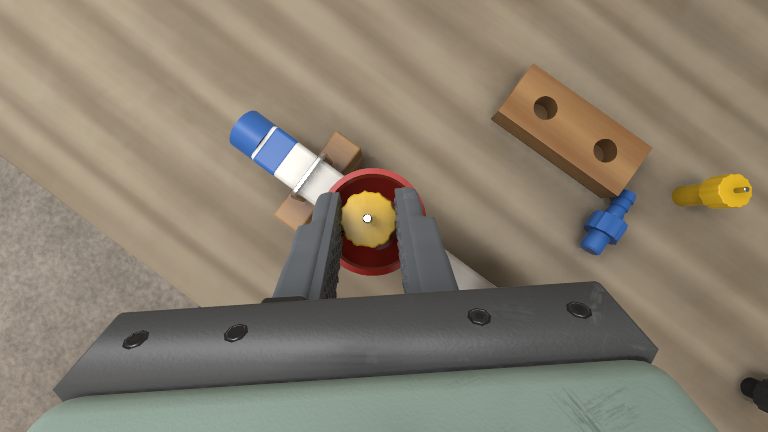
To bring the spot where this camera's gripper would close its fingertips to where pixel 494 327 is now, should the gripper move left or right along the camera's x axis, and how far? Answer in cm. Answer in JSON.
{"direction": "right", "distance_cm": 2.9}

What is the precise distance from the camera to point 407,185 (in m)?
0.183

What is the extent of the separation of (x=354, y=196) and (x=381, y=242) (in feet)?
0.078

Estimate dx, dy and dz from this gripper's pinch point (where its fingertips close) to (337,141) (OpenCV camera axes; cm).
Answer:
(-2.8, -5.2, 9.1)

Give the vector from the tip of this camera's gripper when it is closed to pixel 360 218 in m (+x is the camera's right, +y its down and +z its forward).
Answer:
(-0.003, 0.005, -0.013)

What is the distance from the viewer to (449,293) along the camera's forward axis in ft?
0.251

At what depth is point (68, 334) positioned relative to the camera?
1128 mm

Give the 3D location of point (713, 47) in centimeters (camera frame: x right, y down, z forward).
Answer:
(29.5, -15.1, 30.3)

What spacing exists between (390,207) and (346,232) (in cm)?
2.3

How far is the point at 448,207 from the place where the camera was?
298 mm

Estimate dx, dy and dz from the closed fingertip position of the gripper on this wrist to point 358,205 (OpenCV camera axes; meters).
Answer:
(-0.004, -0.001, -0.013)

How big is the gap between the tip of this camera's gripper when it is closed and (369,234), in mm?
18

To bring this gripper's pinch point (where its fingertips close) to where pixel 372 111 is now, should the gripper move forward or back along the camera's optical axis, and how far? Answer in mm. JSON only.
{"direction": "forward", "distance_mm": 138}

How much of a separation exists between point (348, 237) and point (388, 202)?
24 mm

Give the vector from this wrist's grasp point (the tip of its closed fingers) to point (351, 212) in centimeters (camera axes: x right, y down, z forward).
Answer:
(-0.7, 0.2, -1.3)

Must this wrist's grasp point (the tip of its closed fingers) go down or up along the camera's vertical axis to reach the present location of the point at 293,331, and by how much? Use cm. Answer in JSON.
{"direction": "down", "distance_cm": 2.7}

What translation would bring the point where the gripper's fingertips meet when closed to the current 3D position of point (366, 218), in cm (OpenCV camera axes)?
(0.0, 0.5, -2.1)

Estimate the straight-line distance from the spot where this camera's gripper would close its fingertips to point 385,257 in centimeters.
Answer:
4.6

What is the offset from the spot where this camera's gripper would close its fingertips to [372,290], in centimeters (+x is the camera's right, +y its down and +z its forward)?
(-0.3, 6.9, 13.2)

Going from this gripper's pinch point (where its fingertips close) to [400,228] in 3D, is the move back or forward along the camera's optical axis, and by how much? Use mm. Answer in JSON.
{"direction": "back", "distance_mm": 36}
